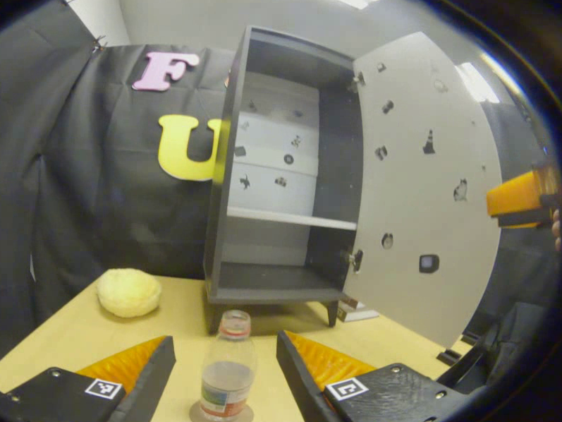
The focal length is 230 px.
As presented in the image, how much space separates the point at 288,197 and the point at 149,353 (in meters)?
0.730

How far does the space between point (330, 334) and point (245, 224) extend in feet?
1.526

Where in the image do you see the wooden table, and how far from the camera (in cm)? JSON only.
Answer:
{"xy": [113, 345], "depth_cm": 28.6}

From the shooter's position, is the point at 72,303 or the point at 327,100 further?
the point at 327,100

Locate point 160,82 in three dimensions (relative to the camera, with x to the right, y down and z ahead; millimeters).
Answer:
(-501, -701, 774)

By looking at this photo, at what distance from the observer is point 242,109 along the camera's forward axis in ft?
2.408

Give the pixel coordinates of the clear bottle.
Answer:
[227, 377]

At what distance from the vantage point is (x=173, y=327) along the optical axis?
432mm

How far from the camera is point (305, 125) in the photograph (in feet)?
2.720

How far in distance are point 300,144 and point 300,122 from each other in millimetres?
108

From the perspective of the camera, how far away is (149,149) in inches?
28.66

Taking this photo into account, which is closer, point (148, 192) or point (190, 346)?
point (190, 346)

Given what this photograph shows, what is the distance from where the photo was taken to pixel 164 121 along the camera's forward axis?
29.75 inches

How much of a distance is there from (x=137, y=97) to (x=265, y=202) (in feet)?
2.506

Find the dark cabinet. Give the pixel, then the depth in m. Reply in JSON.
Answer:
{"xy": [285, 181], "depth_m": 0.791}

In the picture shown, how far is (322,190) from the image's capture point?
2.566 ft

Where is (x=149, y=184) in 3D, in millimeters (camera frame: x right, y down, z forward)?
(-471, -119, 711)

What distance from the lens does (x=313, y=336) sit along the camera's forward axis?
51.5 centimetres

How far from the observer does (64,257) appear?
1.822ft

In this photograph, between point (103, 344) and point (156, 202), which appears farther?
point (156, 202)
